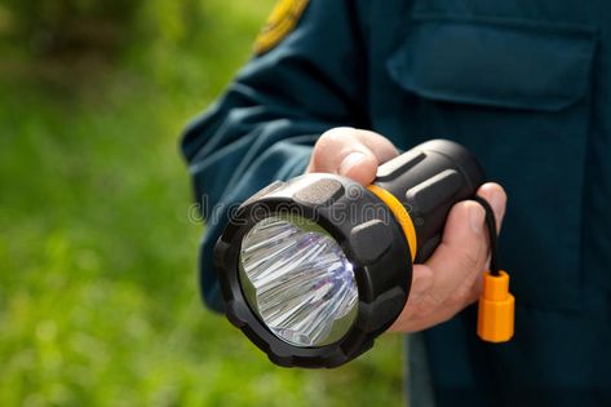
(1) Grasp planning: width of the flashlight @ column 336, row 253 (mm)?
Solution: 84 millimetres.
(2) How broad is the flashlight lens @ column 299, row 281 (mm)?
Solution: 66 millimetres.
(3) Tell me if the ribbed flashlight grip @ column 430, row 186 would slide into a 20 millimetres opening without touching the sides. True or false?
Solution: False.
